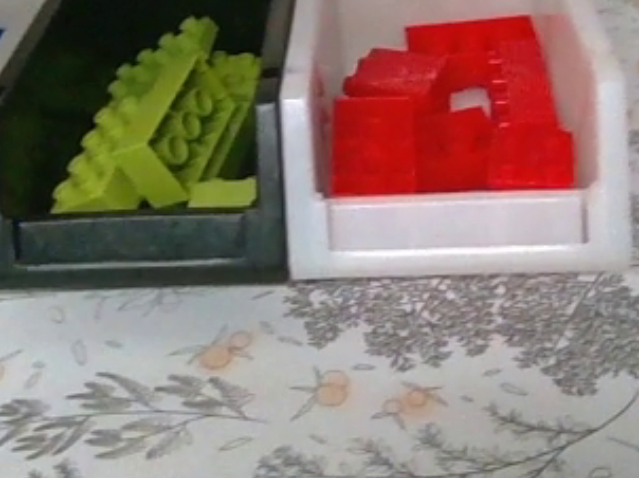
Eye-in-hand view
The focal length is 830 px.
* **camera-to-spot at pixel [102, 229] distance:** 0.31 m.
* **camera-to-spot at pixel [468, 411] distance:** 0.29 m.
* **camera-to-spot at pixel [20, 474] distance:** 0.29 m.
